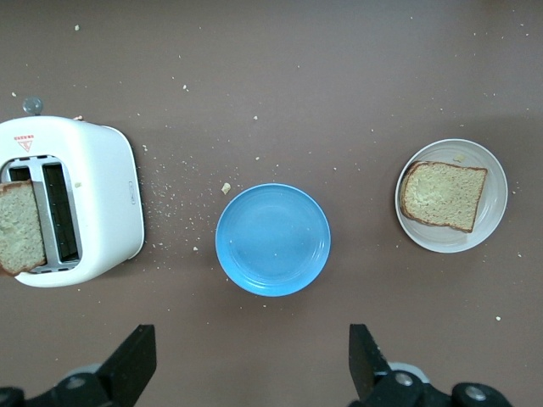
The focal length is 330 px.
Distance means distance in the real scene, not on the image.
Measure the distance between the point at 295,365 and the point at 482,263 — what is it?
1.298 ft

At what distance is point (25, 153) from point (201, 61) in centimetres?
29.8

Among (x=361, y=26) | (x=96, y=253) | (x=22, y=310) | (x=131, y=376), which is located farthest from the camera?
(x=22, y=310)

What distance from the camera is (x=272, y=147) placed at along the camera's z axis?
572mm

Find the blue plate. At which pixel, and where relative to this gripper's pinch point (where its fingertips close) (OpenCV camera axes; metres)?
(272,239), offset (0.008, -0.005, 0.421)

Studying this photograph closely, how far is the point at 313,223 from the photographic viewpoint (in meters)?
0.577

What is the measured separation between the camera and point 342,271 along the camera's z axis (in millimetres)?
599

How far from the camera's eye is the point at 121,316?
60.0 centimetres

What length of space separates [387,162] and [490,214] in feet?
0.675

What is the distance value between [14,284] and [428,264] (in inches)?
29.71

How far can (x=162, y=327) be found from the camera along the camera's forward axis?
1.982ft

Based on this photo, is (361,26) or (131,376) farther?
(361,26)

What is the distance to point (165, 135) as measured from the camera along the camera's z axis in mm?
566

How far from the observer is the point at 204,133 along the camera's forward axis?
568 mm

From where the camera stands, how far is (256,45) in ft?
1.814

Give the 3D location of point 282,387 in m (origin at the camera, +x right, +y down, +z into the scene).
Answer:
(0.016, 0.344, 0.621)

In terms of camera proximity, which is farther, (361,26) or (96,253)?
(361,26)

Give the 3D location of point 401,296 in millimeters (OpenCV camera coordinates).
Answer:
(236, 165, 606)
